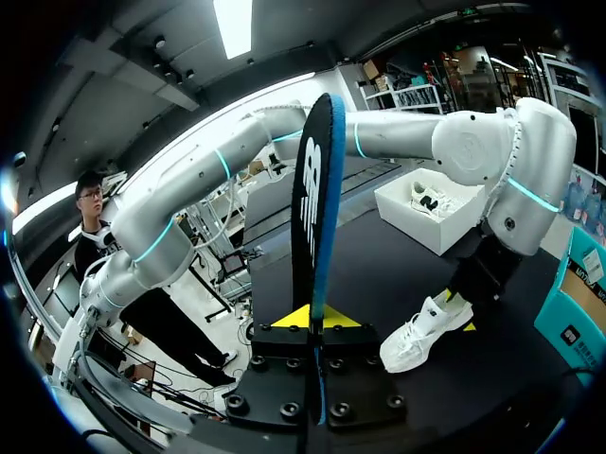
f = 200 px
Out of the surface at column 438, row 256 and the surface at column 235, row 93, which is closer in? surface at column 438, row 256
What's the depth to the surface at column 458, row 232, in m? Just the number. 0.563
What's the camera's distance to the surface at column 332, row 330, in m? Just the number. 0.085
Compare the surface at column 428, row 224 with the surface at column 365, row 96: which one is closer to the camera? surface at column 428, row 224
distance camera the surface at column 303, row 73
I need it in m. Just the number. 3.559
